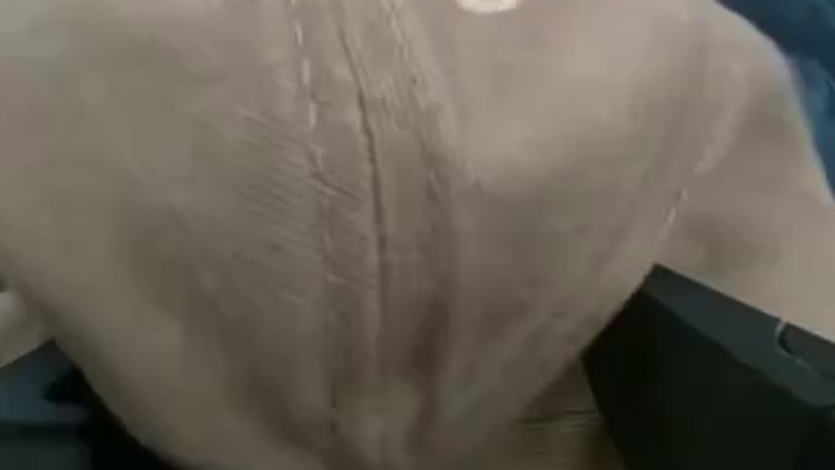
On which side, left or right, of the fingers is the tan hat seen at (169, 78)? left
